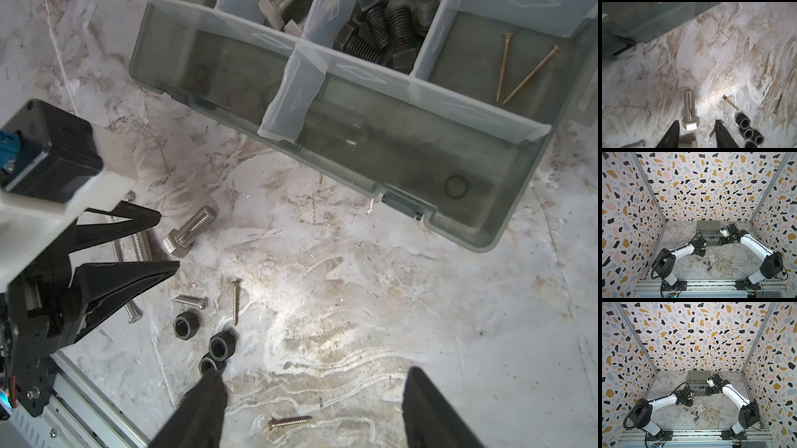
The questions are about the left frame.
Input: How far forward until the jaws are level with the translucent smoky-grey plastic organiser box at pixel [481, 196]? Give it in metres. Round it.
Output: 0.13 metres
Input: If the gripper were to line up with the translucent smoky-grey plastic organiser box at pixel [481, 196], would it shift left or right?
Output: Right
